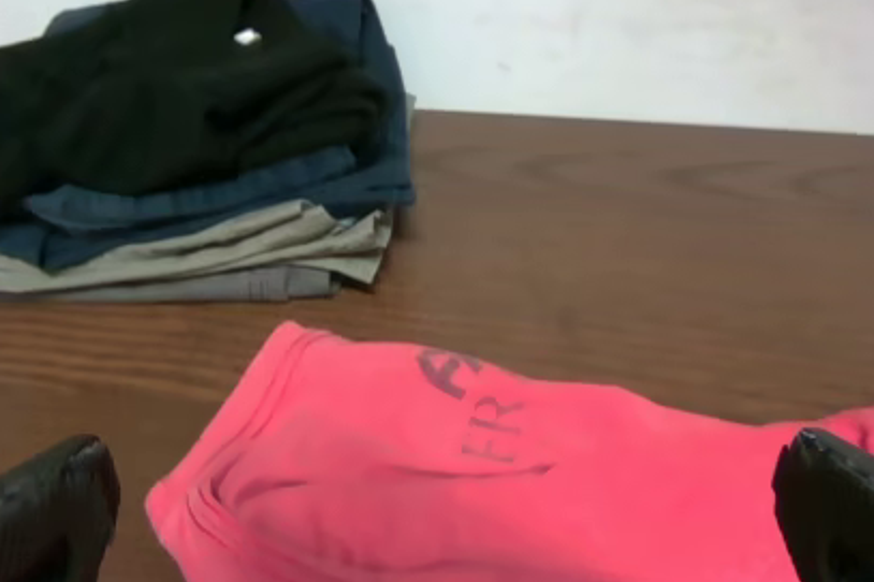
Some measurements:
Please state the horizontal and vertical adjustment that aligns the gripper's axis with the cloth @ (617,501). 6.9cm right; 15.5cm down
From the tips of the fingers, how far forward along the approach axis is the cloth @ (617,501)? 13.4cm
